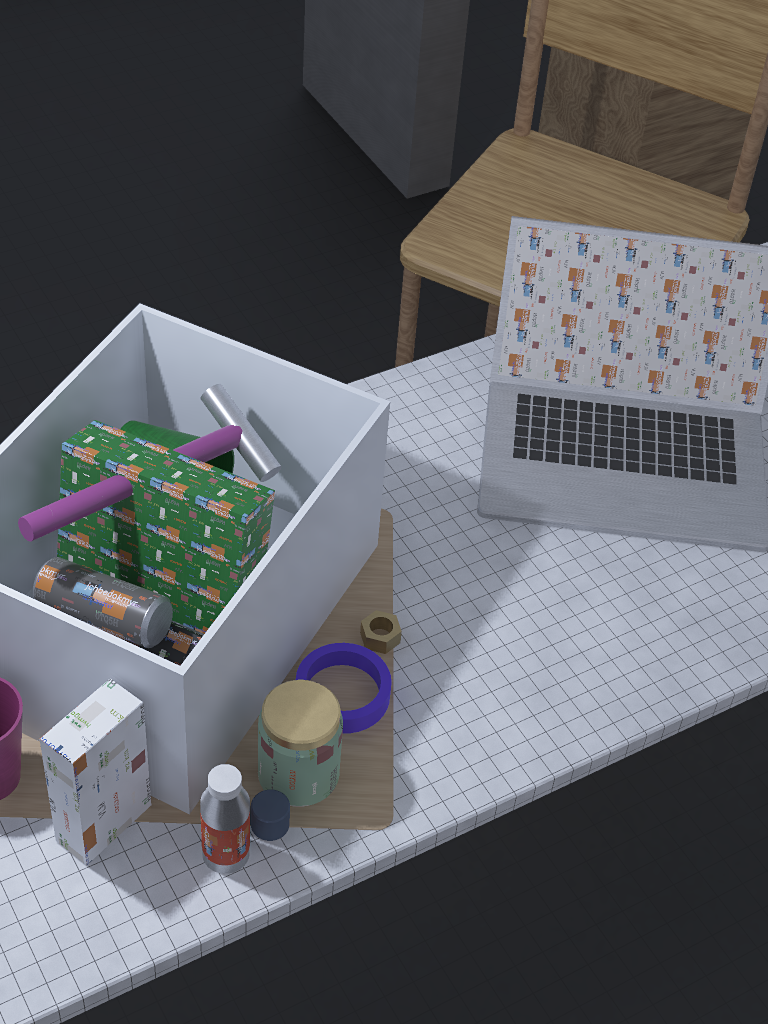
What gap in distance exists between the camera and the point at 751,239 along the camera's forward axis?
331.2cm

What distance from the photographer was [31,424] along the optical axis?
5.275ft

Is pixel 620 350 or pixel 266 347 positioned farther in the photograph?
pixel 266 347

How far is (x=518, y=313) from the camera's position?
1965 millimetres

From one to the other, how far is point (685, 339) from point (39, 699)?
2.922ft

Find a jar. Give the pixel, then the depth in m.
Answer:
(300, 741), 1.503 m

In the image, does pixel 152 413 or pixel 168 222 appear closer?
pixel 152 413

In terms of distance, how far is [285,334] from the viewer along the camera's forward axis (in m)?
3.02

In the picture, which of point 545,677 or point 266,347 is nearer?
point 545,677

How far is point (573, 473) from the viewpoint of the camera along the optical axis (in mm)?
1901

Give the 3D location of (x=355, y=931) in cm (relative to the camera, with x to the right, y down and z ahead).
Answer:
(-3.8, 56.7, 220.1)

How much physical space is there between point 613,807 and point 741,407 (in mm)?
676

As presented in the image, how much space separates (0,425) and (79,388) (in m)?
1.20

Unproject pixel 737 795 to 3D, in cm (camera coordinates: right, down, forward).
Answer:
(51.8, 41.6, 238.9)

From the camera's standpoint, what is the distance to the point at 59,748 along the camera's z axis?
4.627ft

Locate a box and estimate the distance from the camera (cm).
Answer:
[97, 770], 144.4 cm

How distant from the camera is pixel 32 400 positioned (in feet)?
9.39

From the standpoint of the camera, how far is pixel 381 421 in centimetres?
165.7

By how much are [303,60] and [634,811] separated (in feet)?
6.30
